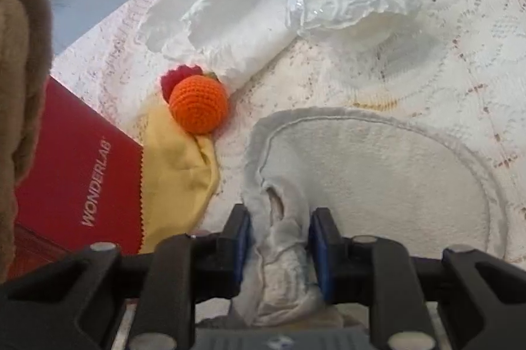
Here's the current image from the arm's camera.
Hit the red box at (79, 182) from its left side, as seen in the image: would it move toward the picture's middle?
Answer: yes
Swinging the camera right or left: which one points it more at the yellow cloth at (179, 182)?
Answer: left
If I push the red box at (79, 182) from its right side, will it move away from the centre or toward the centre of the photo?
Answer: away from the centre
